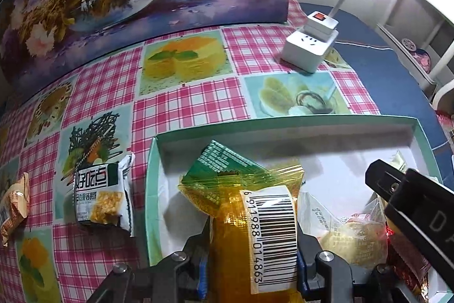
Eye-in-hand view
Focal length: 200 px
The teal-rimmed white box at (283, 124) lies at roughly 16 cm from the camera.
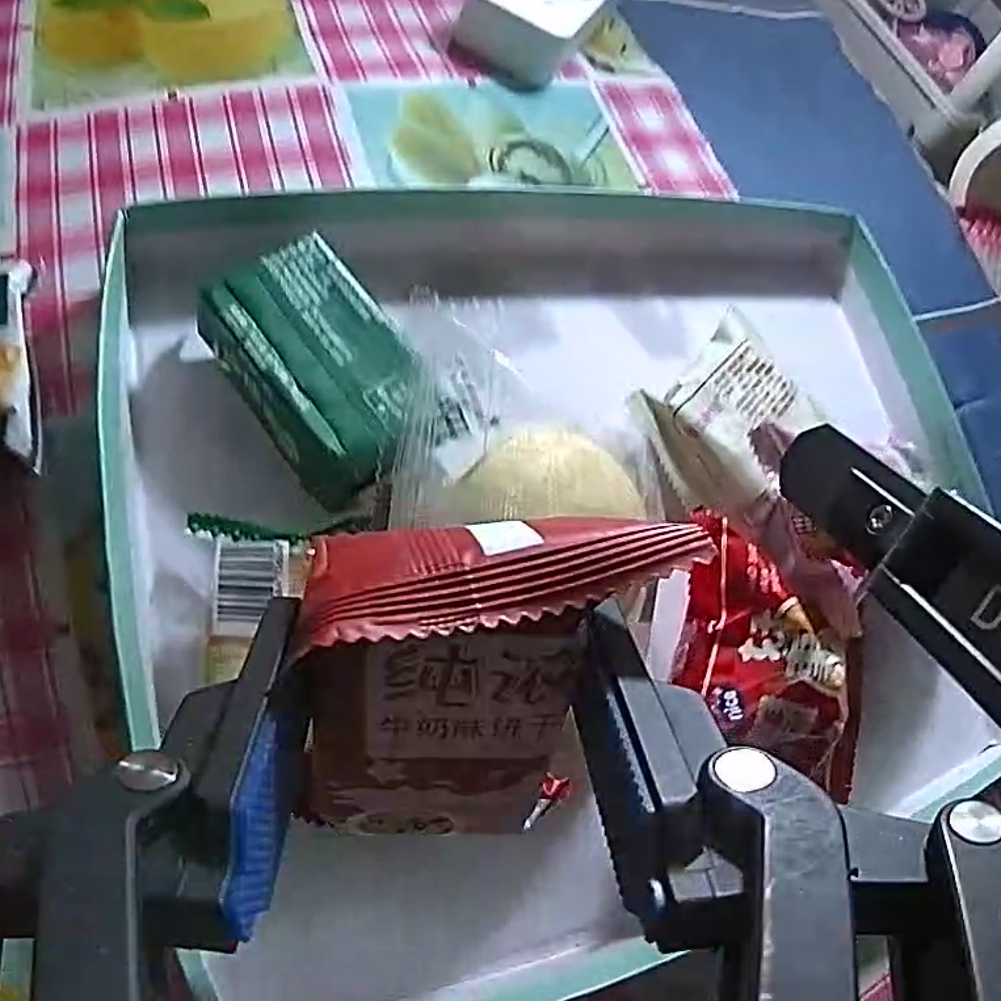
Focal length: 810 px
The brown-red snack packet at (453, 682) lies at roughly 10 cm from the camera.
